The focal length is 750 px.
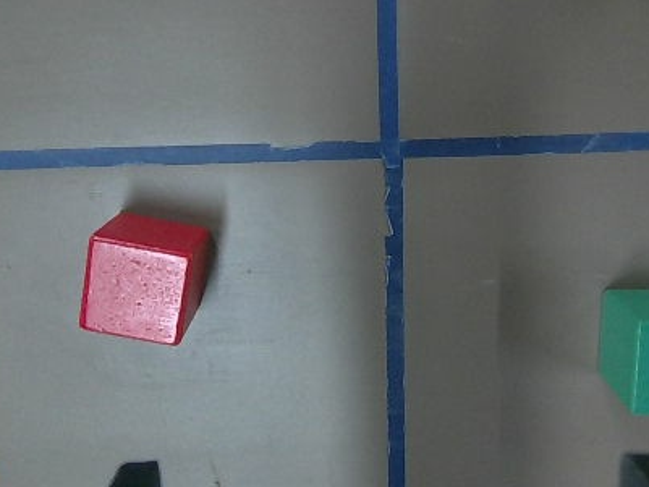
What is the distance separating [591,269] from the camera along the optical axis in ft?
1.329

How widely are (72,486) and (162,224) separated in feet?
0.562

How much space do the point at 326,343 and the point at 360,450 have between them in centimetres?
6.8

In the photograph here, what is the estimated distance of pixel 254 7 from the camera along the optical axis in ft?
1.219

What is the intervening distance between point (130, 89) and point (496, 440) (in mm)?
279

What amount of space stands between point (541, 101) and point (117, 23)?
0.219 meters

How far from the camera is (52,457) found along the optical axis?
43.9 cm

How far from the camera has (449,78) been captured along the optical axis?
1.246 feet

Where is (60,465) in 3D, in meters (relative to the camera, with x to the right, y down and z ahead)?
(-0.152, 0.128, 0.441)

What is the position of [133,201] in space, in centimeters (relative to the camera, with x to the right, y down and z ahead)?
(-10.2, -2.2, 39.9)

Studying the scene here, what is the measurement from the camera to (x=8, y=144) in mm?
392

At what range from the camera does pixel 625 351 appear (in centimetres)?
37.8

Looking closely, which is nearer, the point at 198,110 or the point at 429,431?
the point at 198,110

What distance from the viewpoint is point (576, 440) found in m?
0.432

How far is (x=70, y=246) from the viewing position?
0.406m

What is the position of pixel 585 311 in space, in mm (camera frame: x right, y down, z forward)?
(142, 37, 411)

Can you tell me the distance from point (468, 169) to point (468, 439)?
6.13 inches

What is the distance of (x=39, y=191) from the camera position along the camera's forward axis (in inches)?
15.68

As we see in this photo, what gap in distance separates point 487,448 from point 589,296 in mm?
105

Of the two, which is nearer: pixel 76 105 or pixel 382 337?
pixel 76 105

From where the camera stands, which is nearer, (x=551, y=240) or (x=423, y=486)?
(x=551, y=240)
